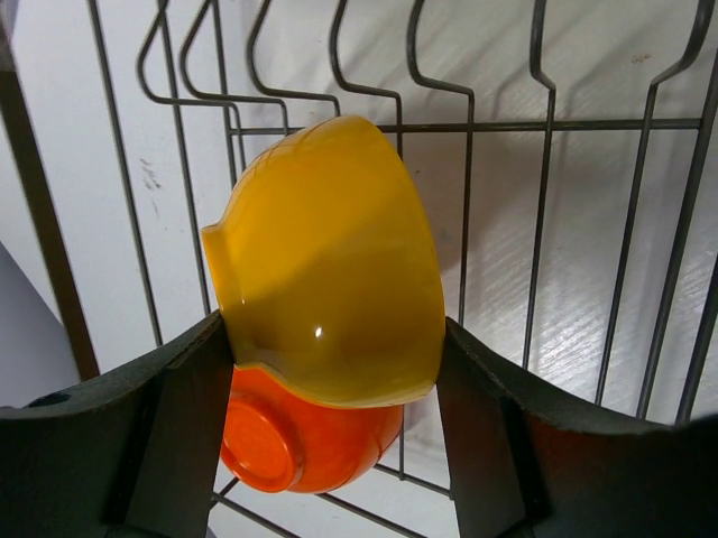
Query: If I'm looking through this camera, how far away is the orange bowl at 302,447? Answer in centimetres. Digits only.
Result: 20.2
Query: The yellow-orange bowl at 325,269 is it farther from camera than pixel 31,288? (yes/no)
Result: no
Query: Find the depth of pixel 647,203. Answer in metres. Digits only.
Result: 0.172
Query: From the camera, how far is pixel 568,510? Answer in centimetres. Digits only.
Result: 6.0
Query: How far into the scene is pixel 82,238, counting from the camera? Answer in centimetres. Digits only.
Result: 38.3
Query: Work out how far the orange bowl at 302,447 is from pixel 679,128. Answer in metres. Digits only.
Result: 0.201
